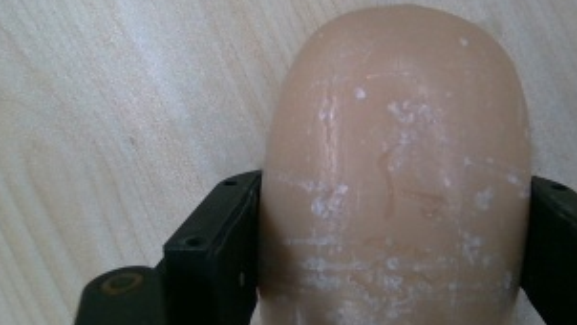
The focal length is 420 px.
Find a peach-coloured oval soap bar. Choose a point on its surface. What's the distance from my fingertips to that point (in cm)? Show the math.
Where the fingertips would meet: pixel (379, 200), depth ≈ 11.2 cm
Peach-coloured oval soap bar: pixel (396, 173), depth ≈ 7.1 cm
Forward = object depth − fingertip depth = 7.1 − 11.2 = -4.1 cm
Right of the fingertips ≈ 0.0 cm
Down from the fingertips ≈ -0.8 cm
Straight-line distance = √(forward² + right² + down²) = √((-4.1)² + 0.0² + (-0.8)²) = 4.2 cm
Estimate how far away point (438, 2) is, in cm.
10.6
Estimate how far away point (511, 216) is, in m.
0.076
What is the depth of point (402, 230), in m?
0.071
